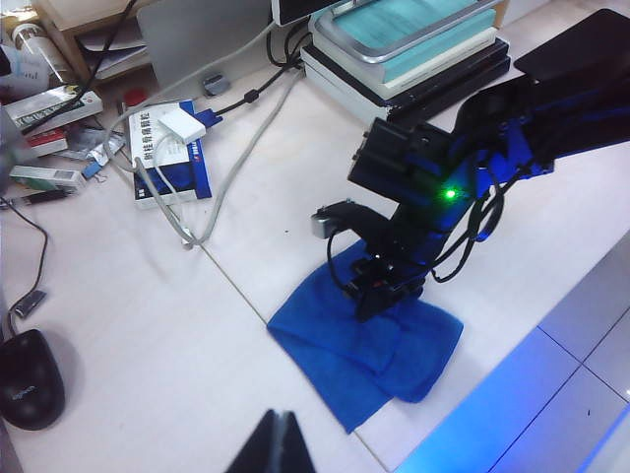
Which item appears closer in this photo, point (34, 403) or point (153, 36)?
point (34, 403)

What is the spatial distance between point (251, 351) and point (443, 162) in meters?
0.292

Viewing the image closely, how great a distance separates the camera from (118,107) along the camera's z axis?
72.6cm

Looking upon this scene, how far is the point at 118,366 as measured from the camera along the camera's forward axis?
0.488m

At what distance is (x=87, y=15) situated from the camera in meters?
0.638

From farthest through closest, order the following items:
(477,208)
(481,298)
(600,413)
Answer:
(600,413) → (481,298) → (477,208)

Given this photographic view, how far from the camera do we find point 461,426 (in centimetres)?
120.2

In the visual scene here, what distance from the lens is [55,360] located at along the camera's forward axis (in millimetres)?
492

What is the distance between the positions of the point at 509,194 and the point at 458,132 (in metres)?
0.318

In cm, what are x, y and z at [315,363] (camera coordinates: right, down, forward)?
(-0.9, 13.8, 49.0)

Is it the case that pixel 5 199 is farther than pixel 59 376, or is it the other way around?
pixel 5 199

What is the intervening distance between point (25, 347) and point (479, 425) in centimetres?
110.6

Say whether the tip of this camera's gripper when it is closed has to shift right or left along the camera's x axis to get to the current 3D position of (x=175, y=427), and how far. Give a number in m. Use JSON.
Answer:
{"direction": "left", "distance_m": 0.140}

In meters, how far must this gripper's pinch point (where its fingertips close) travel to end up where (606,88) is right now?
0.302

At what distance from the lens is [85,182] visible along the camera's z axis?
63.1 cm

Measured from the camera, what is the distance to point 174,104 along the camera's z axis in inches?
27.25

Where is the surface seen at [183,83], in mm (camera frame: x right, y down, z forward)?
(-222, -245, 713)

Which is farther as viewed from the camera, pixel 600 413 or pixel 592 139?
pixel 600 413

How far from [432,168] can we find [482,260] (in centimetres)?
24.8

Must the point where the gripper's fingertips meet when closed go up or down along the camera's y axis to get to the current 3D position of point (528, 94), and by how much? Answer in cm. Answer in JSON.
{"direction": "up", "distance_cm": 14.2}

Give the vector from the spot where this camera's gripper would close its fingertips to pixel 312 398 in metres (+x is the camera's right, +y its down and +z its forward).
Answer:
(-0.002, 0.131, 0.377)

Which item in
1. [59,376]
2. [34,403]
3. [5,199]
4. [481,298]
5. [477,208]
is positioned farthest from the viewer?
[5,199]

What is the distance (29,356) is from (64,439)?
0.092 meters

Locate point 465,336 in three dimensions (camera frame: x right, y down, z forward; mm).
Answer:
(162, 113, 513)

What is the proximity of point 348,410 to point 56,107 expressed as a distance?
57.6cm

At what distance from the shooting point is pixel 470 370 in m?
0.491

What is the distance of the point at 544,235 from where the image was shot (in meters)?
0.598
